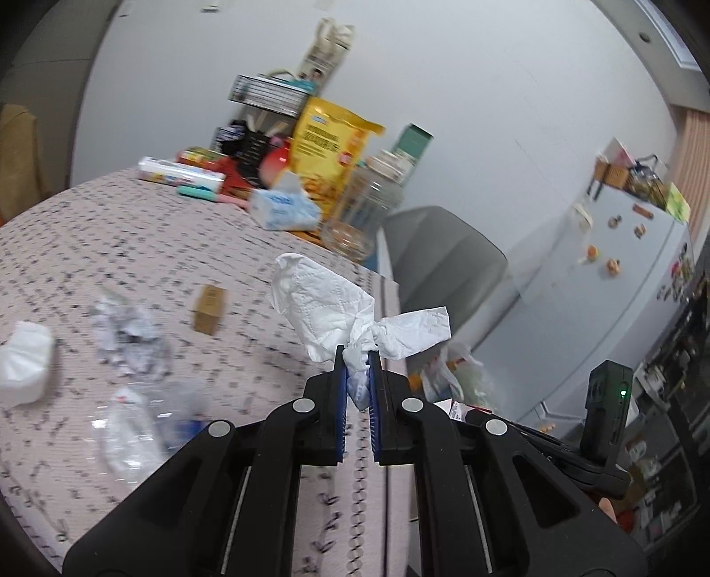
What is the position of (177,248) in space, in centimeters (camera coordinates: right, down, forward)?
(-25.6, -5.2, 33.2)

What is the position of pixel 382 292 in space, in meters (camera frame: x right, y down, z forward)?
(0.054, 0.015, 0.521)

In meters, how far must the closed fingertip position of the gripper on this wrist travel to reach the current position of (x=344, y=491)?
0.159

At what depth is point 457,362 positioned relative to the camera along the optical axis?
3.609ft

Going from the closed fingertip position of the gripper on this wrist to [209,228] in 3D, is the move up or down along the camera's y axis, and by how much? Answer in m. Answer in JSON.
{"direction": "up", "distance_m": 0.130}

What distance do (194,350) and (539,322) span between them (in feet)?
3.781

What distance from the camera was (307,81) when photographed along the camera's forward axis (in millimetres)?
682

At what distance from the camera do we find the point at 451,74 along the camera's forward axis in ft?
2.318

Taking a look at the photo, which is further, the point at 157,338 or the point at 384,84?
the point at 384,84

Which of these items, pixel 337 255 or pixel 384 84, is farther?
pixel 384 84

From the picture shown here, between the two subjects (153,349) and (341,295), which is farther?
(153,349)

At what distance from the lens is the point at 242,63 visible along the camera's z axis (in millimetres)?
711

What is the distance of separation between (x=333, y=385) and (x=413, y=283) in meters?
0.828

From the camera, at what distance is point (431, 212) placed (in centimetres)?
90.8

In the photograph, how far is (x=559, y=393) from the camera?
0.706 m

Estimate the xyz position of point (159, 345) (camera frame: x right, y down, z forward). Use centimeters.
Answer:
(-16.3, 5.1, 18.2)

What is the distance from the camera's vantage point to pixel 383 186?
50.1 cm

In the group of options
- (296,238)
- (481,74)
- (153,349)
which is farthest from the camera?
(481,74)

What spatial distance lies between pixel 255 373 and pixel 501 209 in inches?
40.69

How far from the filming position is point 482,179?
88.7 centimetres

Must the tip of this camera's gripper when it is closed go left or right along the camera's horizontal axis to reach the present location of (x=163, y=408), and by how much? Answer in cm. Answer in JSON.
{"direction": "left", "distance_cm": 14.1}

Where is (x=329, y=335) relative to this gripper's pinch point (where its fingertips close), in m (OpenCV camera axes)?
(-0.013, -0.008, 0.013)

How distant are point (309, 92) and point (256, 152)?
9.82 inches

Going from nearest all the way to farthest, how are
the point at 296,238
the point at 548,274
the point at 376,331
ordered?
the point at 376,331 → the point at 296,238 → the point at 548,274

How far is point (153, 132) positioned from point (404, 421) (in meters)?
1.385

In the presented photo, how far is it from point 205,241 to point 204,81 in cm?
90.1

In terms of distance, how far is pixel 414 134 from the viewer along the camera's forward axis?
771 mm
